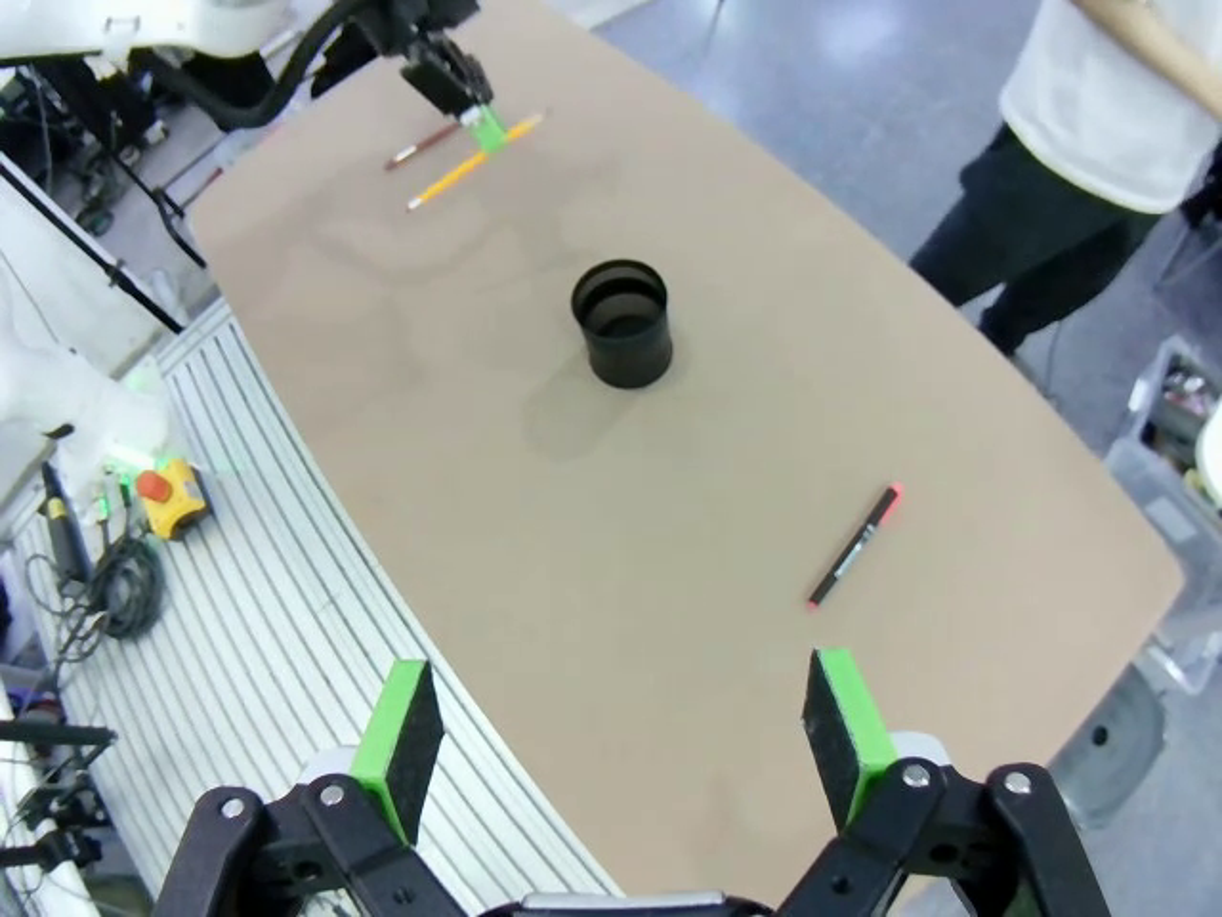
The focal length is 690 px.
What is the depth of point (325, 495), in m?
0.815
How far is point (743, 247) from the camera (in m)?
0.689
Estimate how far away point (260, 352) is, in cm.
72.6
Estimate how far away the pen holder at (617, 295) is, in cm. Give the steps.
True size ≈ 11.9 cm
Opposite edges: (610, 263), (641, 387)
Apparent size = √((641 − 610)² + (387 − 263)²) = 128 px
Distance from the camera = focal length × true size / apparent size = 690 × 11.9 / 128 = 64.1 cm
